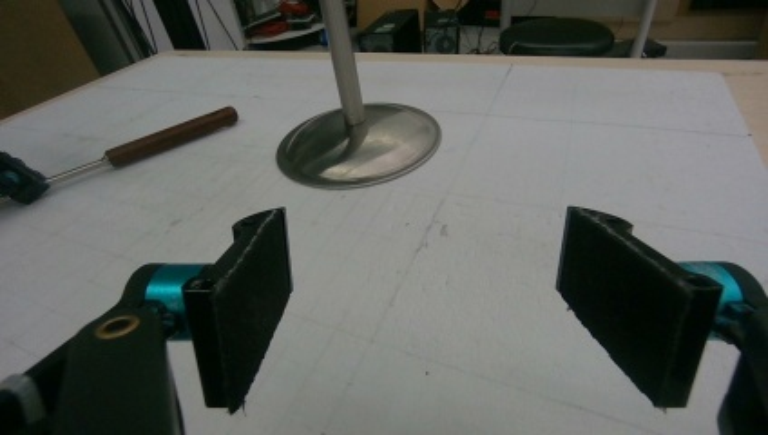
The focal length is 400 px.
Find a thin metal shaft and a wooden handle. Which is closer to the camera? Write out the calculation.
Thin metal shaft: at (348, 77), depth ≈ 31.4 cm
Wooden handle: at (176, 135), depth ≈ 39.1 cm
Compare the depths: 31.4 < 39.1
Closer: thin metal shaft
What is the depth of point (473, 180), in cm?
28.9
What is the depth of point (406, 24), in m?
1.815
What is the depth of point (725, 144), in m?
0.286
